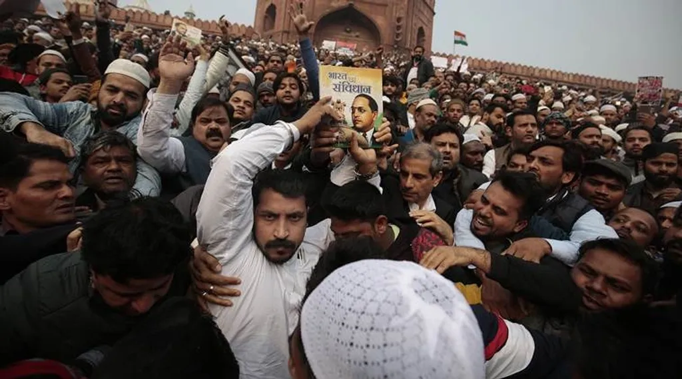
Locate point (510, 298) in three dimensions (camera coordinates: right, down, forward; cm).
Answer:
(75, 48, 182)

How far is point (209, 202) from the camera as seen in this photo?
1.52 m

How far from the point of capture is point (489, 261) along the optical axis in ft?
5.72

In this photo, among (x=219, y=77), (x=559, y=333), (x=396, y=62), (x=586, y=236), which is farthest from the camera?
(x=396, y=62)

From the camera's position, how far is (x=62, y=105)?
9.47 ft

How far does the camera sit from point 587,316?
1094 millimetres

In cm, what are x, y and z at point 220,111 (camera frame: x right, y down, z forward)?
(-91, -58, 310)

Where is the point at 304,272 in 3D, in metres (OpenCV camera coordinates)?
(-0.16, 0.36, 1.80)

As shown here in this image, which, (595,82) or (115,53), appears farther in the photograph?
(595,82)

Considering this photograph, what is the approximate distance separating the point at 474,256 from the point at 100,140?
213 cm

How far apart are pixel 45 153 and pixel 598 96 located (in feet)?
87.9

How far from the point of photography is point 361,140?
2396 millimetres

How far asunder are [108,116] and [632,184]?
5079mm

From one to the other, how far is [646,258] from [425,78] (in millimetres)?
7552

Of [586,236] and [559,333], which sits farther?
[586,236]

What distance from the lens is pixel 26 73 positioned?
17.3ft

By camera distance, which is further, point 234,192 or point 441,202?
point 441,202

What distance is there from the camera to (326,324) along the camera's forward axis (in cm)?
91

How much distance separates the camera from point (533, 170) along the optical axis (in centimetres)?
311

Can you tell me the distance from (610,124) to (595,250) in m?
9.09

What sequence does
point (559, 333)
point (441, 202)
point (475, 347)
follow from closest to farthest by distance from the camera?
point (475, 347), point (559, 333), point (441, 202)

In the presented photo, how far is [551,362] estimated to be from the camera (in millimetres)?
1490

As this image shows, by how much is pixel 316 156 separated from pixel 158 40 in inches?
603
